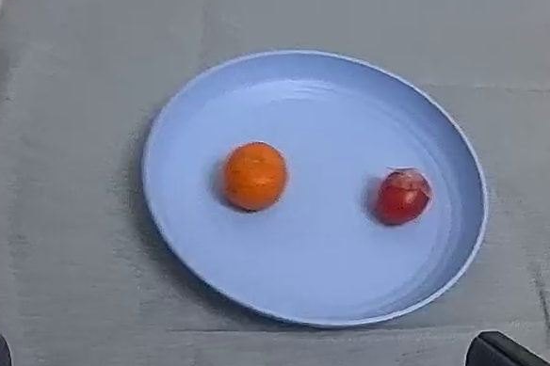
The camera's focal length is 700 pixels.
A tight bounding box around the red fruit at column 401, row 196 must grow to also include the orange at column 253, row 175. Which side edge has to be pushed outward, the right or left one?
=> Left.
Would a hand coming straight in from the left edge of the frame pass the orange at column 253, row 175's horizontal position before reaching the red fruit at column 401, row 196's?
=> Yes.
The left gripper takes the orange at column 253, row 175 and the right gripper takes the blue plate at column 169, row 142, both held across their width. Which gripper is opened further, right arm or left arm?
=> Right arm.
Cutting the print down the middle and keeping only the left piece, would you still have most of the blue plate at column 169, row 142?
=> Yes.
